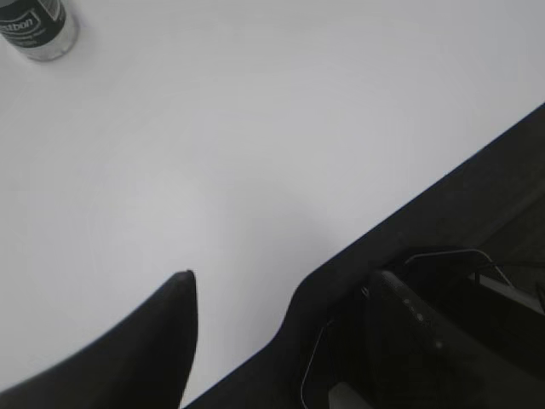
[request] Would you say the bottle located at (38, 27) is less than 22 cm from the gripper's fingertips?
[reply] No.
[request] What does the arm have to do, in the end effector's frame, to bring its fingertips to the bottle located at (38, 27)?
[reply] Left 19.8 cm; up 7.2 cm; forward 27.3 cm.
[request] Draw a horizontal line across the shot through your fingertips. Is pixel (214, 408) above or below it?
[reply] Below.
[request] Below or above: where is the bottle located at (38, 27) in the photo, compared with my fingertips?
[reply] Above.
